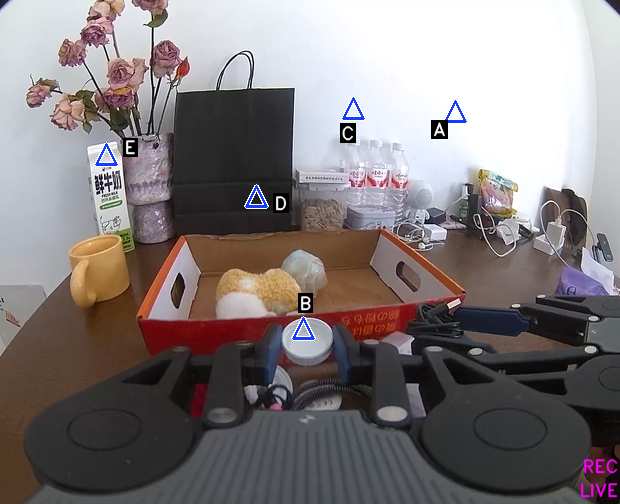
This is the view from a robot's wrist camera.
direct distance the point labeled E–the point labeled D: 0.333 m
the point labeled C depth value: 0.666 m
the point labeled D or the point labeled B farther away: the point labeled D
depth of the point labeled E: 0.450 m
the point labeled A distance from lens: 0.718 m
